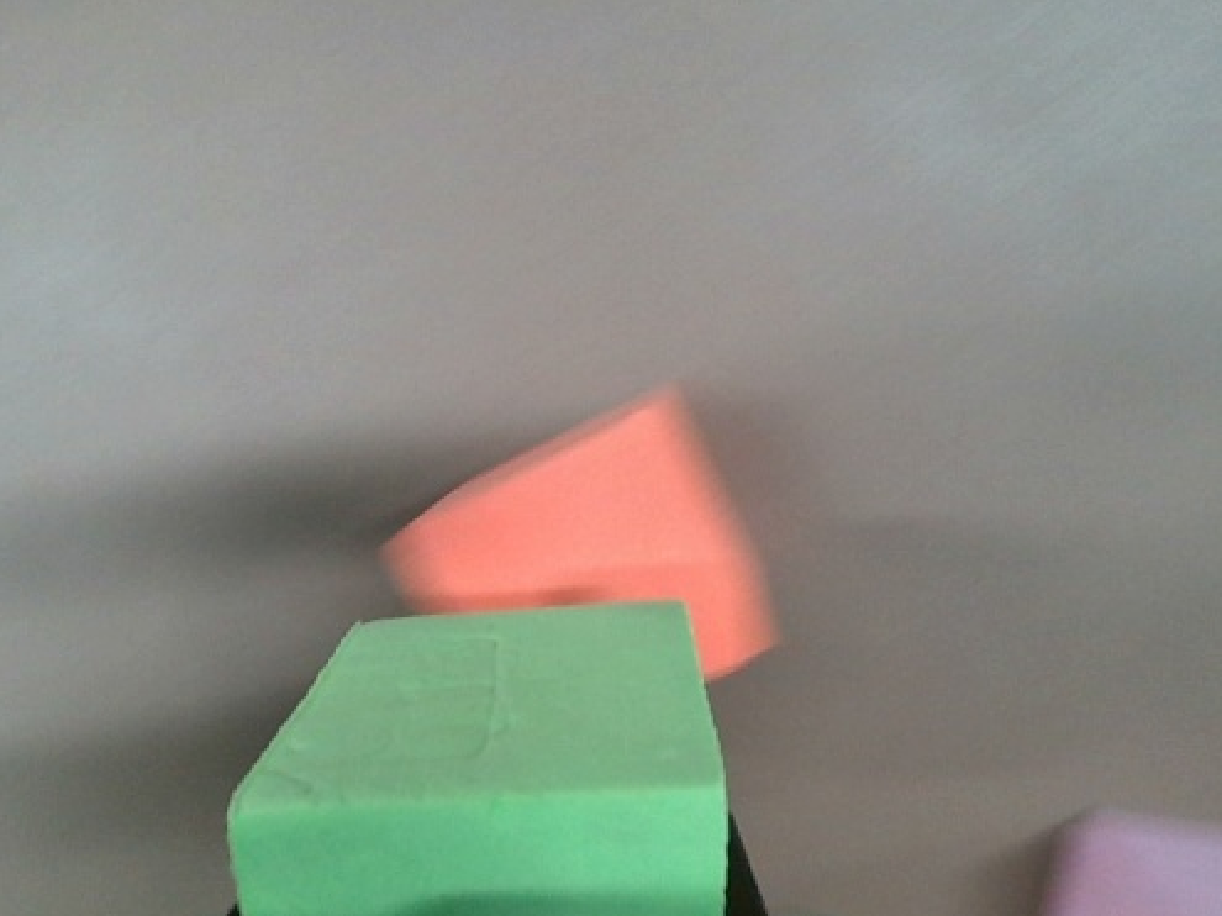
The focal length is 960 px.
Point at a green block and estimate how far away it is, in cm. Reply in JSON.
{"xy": [477, 833], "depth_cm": 11.5}
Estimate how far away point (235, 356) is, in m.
0.27
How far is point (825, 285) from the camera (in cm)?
24.4
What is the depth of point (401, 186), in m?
0.26
